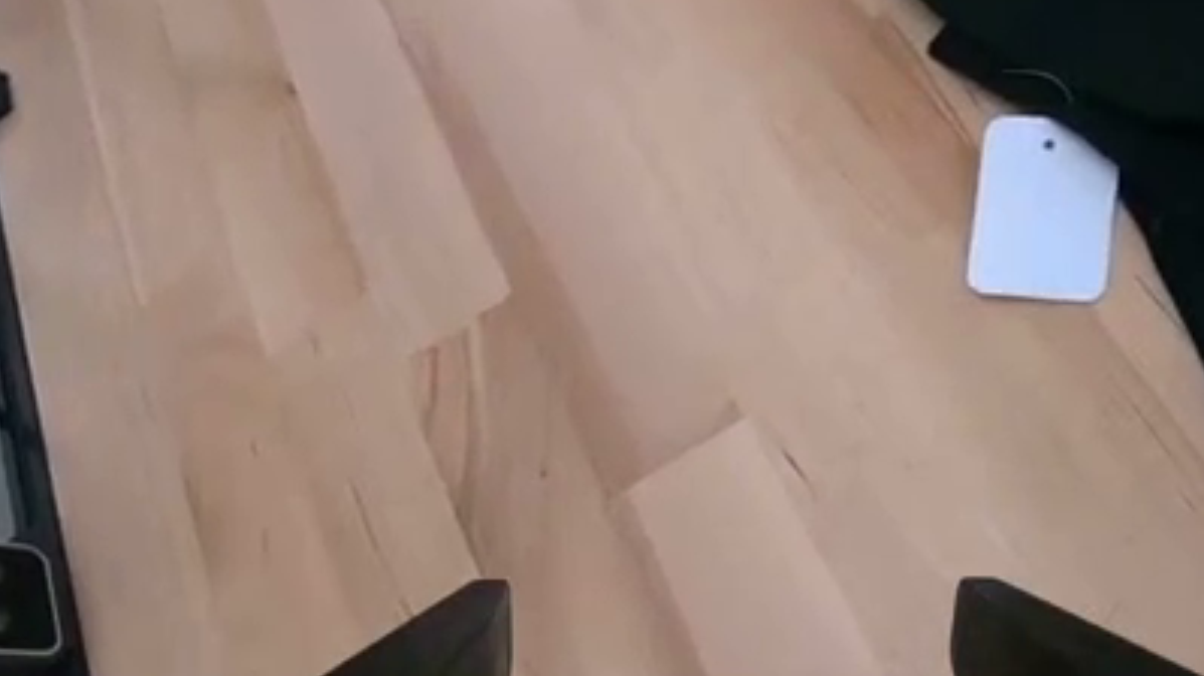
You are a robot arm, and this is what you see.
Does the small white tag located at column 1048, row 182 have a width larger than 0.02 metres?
Yes
